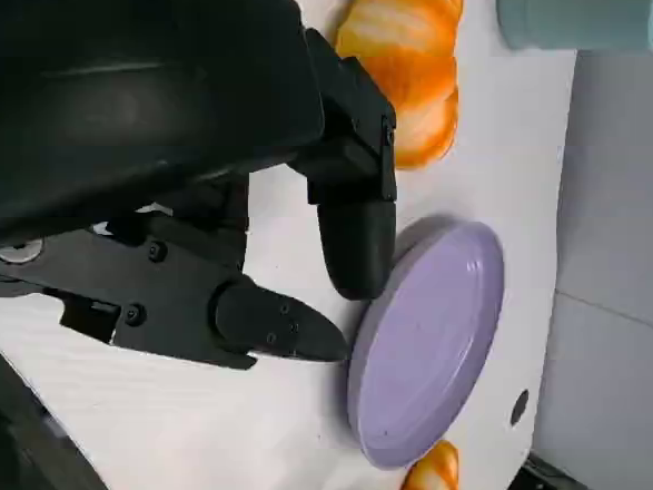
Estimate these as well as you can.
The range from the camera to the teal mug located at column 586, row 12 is 0.25 meters.
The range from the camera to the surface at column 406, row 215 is 0.29 meters.
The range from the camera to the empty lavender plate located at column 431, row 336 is 0.35 meters.
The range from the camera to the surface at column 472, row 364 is 0.38 meters.
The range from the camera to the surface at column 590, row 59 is 0.42 meters.
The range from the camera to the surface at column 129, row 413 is 0.18 meters.
